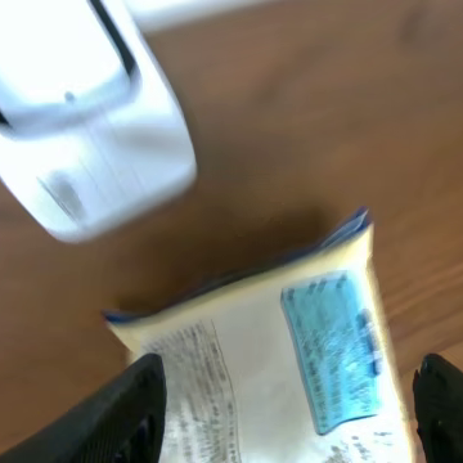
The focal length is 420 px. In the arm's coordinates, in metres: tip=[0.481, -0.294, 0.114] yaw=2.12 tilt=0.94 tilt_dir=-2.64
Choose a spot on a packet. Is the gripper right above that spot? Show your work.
Packet: at (274, 349)
Going straight down, the gripper lands at: (271, 408)
Gap right in the image ≈ 0.001 m
Gap up in the image ≈ 0.022 m
Image right, in the arm's axes = (cos(yaw), sin(yaw)) = (cos(2.12), sin(2.12)) = (-0.522, 0.853)
Image up, in the arm's axes = (-sin(yaw), cos(yaw)) = (-0.853, -0.522)
Move = gap right × image right + gap up × image up = 0.001 × (-0.522, 0.853) + 0.022 × (-0.853, -0.522) = (-0.019, -0.011) m
Goal = tip + move = (0.481, -0.294) + (-0.019, -0.011) = (0.462, -0.305) m
Distance to move = √((-0.019)² + (-0.011)²) = 0.022 m
Lined up (within 0.02 m)? 0.022 ≥ 0.02, so no
